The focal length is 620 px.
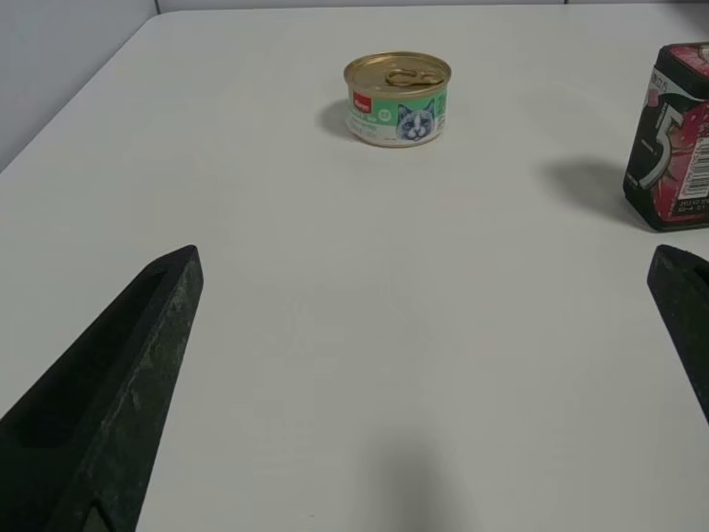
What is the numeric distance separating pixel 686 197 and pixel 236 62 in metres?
0.360

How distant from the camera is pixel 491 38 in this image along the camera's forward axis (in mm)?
524

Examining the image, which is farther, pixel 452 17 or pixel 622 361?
pixel 452 17

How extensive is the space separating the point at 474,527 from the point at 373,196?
0.636ft

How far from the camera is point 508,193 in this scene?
1.109 feet

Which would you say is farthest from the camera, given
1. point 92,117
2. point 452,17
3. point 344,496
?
point 452,17

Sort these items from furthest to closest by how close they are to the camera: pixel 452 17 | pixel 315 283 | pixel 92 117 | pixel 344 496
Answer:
pixel 452 17 > pixel 92 117 > pixel 315 283 > pixel 344 496

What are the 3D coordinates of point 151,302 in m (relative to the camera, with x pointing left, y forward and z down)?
(0.033, 0.102, 0.006)

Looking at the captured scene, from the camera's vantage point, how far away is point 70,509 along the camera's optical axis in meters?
0.069

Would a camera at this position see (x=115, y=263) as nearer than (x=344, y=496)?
No

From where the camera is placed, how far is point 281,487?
21.0cm

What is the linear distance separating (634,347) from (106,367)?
0.221 metres

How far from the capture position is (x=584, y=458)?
0.212 meters

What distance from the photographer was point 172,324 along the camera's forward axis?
4.19 inches

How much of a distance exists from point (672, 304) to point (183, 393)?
18.7 cm

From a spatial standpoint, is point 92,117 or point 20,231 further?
point 92,117

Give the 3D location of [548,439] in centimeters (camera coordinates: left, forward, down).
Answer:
(-7.0, 21.9, 6.2)

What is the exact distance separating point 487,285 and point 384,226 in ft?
0.222

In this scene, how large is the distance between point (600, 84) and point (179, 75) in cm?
32.1

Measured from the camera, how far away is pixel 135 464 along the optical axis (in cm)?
8.8

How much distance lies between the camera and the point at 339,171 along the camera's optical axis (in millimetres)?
364

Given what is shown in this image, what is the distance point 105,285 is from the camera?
0.973 ft

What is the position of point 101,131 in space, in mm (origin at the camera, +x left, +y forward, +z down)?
(171, 419, -91)
